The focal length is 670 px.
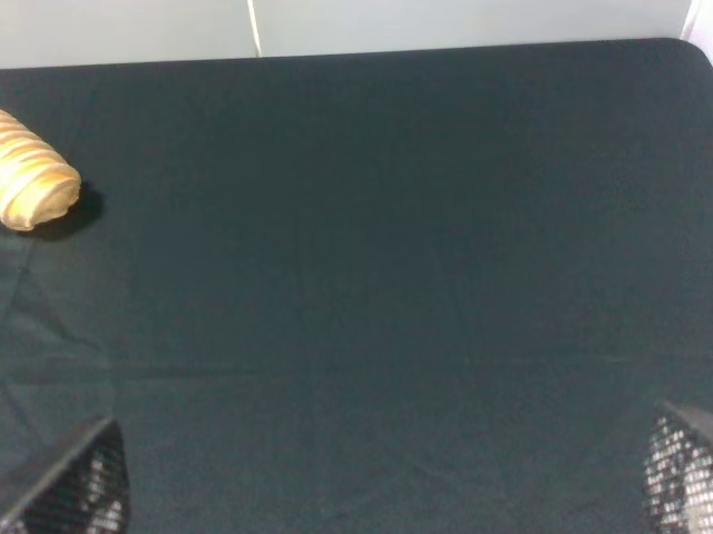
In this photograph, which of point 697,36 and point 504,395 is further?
point 697,36

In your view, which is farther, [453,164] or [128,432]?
[453,164]

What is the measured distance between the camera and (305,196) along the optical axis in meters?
0.543

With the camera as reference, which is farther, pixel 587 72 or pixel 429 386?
pixel 587 72

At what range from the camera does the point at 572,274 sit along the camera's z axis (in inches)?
18.93

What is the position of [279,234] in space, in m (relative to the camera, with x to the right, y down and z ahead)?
(-0.057, -0.029, 0.514)

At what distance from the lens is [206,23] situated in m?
0.668

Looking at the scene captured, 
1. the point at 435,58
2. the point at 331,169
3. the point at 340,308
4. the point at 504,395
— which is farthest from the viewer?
the point at 435,58

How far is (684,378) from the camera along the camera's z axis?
423 millimetres

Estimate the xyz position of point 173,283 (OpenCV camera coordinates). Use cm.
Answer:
(-12.9, 0.8, 48.3)

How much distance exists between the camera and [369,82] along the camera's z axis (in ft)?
2.134

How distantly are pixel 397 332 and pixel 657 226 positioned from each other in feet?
0.729

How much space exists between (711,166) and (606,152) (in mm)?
83

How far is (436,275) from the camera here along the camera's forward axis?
0.483 m

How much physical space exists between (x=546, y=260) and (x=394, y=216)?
0.390 feet

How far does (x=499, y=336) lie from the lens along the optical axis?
44.6cm

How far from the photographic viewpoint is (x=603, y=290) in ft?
1.543

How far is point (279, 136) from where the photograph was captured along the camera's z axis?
23.49 inches

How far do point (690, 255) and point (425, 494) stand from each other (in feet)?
0.887

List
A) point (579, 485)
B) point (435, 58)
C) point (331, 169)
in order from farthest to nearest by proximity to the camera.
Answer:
point (435, 58) > point (331, 169) > point (579, 485)

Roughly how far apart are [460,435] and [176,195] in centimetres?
30.0

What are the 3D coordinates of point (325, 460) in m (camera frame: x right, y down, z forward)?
(-0.016, 0.110, 0.391)

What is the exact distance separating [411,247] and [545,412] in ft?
0.515
